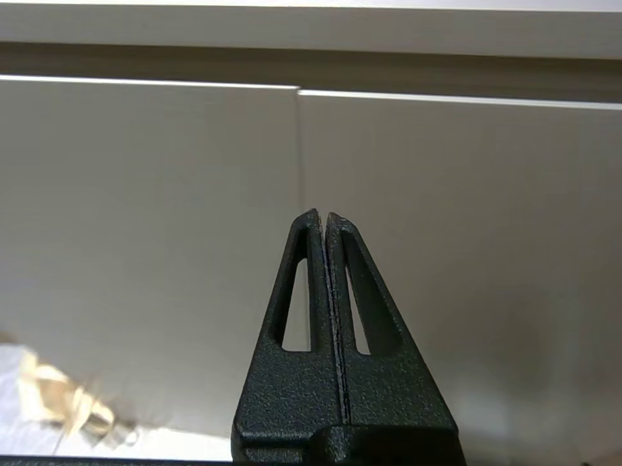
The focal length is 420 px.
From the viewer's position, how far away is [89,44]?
256 millimetres

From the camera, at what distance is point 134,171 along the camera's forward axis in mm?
327

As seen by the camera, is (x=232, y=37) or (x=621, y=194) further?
(x=621, y=194)

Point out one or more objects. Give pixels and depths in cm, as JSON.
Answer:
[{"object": "cabinet doors", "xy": [133, 213], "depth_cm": 36.8}]

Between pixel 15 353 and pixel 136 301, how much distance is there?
2.615 feet

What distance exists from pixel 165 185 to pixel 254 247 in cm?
9.8

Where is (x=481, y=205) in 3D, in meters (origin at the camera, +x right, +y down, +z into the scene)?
(0.124, -0.020, 0.314)

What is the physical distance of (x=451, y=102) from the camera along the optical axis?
0.837 ft

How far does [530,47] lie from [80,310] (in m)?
0.56

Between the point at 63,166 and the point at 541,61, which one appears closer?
the point at 541,61

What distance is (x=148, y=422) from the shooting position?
95.3 centimetres

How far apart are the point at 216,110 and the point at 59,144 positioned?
137 millimetres

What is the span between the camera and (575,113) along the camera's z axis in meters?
0.25

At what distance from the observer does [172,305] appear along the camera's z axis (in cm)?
49.7

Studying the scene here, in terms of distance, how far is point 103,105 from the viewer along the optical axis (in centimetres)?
28.1

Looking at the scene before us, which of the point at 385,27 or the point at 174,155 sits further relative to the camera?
the point at 174,155

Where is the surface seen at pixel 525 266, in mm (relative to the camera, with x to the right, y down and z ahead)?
(180, 29, 362)

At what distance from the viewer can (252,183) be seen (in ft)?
1.06
